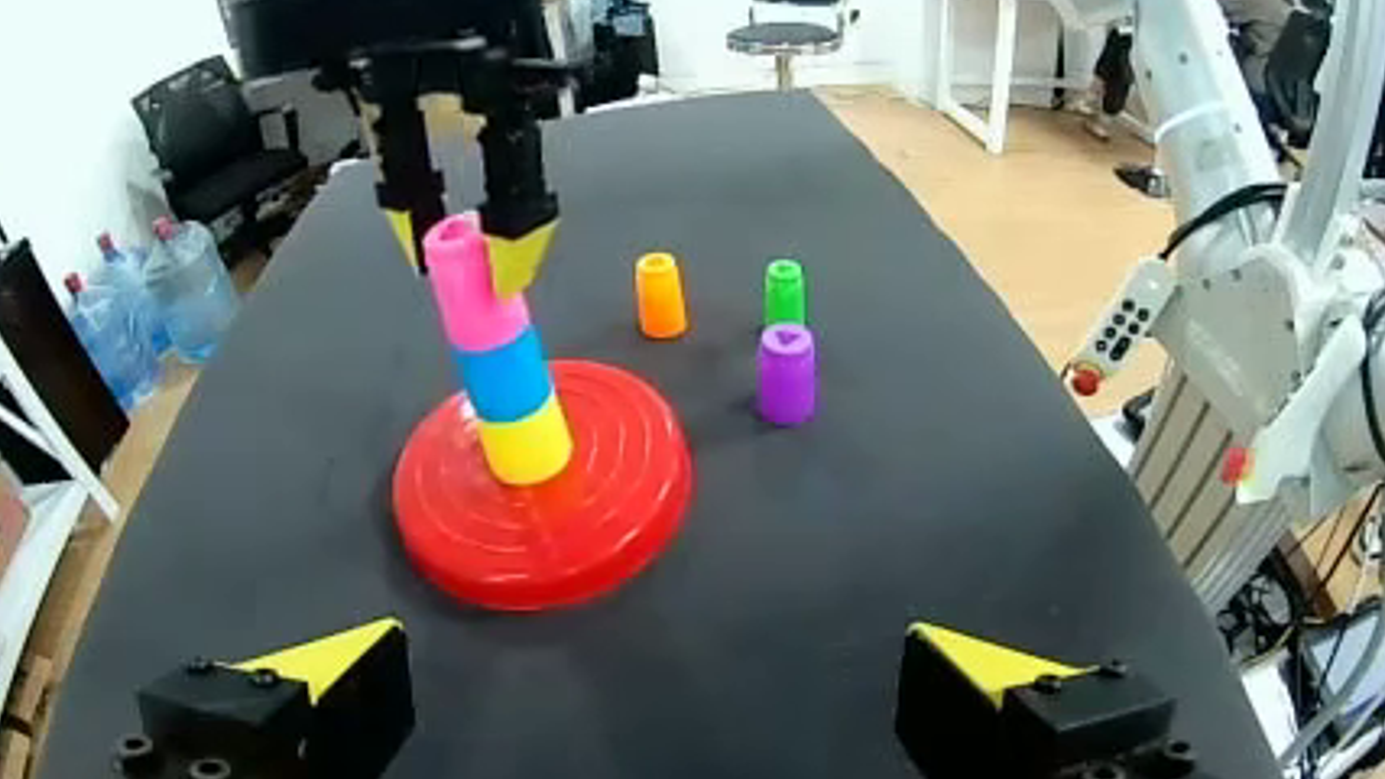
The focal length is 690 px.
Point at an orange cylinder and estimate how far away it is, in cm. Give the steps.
Position in the image: (660, 287)
Opposite edges: (661, 254), (661, 339)
Apparent size = 339 - 254 = 85 px
Real size ~ 6.0 cm
Depth = focal length * real size / apparent size = 690 * 6.0 / 85 = 48.7 cm
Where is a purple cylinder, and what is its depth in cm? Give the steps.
Position in the image: (789, 345)
Opposite edges: (786, 326), (786, 423)
Apparent size = 423 - 326 = 97 px
Real size ~ 5.8 cm
Depth = focal length * real size / apparent size = 690 * 5.8 / 97 = 41.3 cm
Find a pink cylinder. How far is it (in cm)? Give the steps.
Position in the image: (478, 322)
Opposite edges: (438, 224), (499, 346)
Apparent size = sqrt((499 - 438)**2 + (346 - 224)**2) = 136 px
Real size ~ 6.2 cm
Depth = focal length * real size / apparent size = 690 * 6.2 / 136 = 31.5 cm
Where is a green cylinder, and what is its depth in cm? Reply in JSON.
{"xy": [783, 280], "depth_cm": 43.6}
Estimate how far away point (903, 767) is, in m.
0.241
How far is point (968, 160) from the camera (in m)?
2.540
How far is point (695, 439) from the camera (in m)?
0.408
